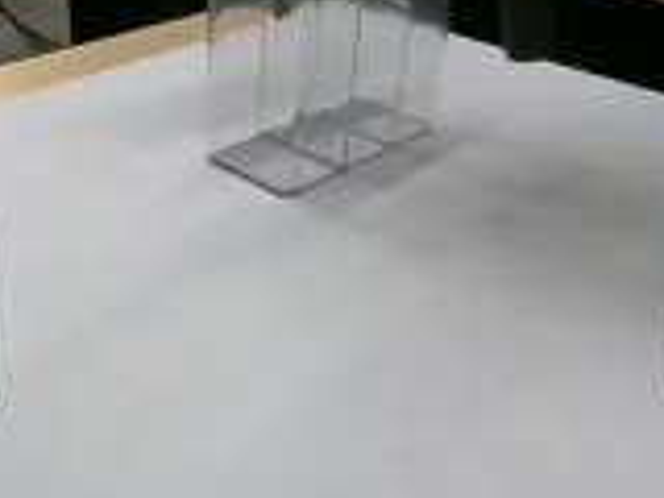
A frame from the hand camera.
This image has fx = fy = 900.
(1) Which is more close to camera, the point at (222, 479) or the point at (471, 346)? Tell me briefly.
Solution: the point at (222, 479)
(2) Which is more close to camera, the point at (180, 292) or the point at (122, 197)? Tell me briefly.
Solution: the point at (180, 292)
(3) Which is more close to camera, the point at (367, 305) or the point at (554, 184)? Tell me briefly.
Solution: the point at (367, 305)
